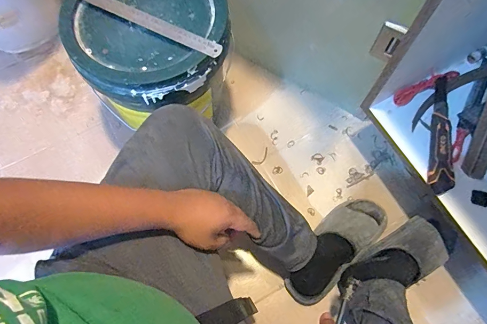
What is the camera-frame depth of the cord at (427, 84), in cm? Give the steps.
Edge pixels: (394, 104), (455, 71)
Actual size across the view: about 15.0 cm
Size in the image = sqrt((455 - 394)^2 + (104 - 71)^2) = 69 px
Focal length: about 330 px
Depth = focal length * actual size / size in the image = 330 * 15.0 / 69 = 71.7 cm
